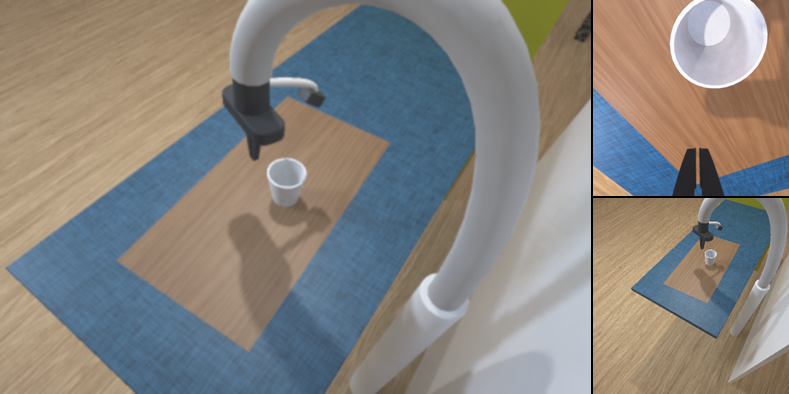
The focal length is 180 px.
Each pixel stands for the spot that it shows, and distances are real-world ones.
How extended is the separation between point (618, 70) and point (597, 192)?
2060mm

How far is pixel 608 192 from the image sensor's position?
1.854 metres

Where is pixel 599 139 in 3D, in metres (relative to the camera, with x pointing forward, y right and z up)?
(0.323, -0.162, -0.074)

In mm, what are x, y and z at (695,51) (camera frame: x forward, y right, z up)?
(205, 5, 53)

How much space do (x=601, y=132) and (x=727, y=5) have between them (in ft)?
0.916

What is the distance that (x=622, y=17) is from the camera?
20.8 cm

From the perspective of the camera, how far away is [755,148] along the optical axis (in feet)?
1.155

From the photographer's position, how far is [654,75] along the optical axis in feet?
0.827

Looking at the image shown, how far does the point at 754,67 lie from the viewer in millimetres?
159

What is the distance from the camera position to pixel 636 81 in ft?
0.843

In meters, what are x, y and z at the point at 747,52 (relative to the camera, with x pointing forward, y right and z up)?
(0.172, 0.054, 0.044)

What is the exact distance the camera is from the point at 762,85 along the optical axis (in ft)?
0.872

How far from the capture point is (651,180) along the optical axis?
406 millimetres

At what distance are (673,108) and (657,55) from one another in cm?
9.1

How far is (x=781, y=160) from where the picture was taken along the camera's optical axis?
1.240 ft

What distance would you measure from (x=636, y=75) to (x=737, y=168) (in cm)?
29.3
